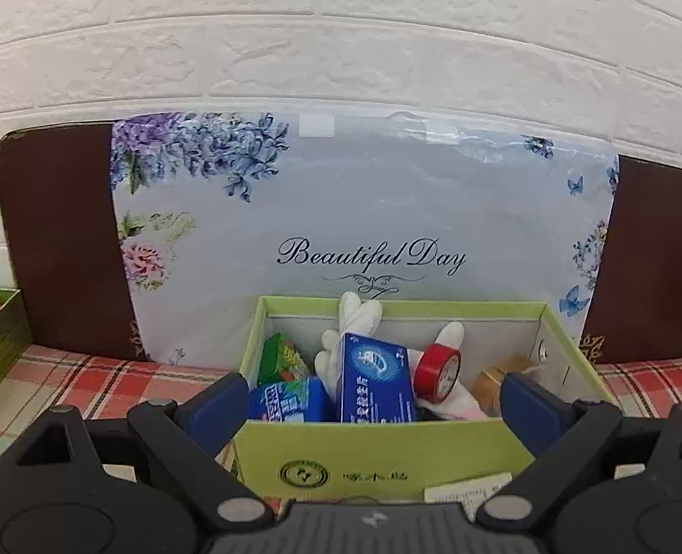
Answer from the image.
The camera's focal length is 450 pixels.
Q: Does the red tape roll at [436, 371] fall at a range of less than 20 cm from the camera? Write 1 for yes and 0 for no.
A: 0
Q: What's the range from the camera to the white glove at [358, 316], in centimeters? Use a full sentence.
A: From the lens, the white glove at [358, 316] is about 38.7 cm away.
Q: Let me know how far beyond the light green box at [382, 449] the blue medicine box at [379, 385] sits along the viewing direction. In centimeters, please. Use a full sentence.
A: The blue medicine box at [379, 385] is more remote from the camera than the light green box at [382, 449] by 4.8 cm.
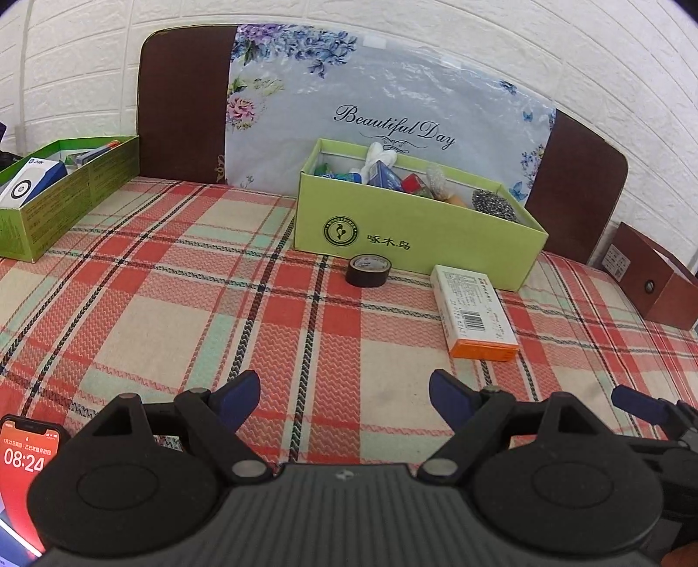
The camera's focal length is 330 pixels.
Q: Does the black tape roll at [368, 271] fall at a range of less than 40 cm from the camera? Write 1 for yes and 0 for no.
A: 1
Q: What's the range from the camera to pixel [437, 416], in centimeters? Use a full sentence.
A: From the lens, pixel [437, 416] is about 21.8 cm away.
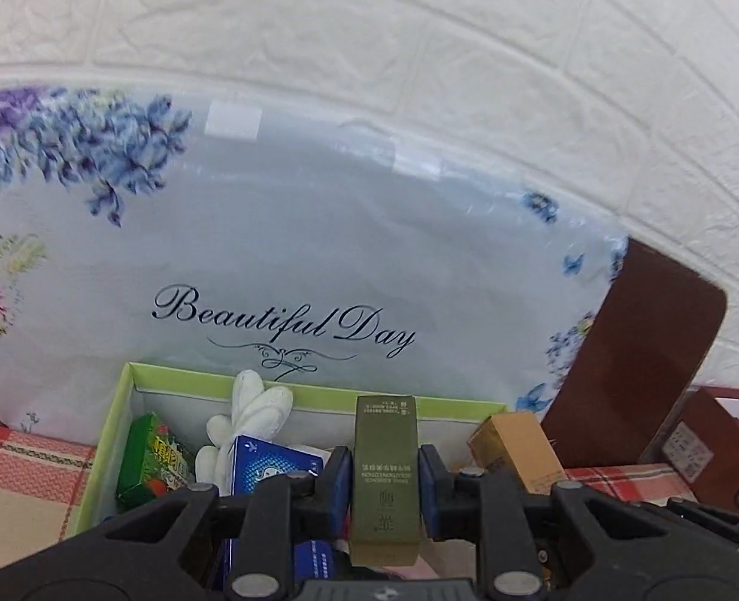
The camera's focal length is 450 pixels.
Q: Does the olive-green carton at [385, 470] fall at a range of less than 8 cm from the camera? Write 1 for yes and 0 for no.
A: 0
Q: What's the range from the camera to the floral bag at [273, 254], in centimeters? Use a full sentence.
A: From the lens, the floral bag at [273, 254] is about 25.5 cm away.
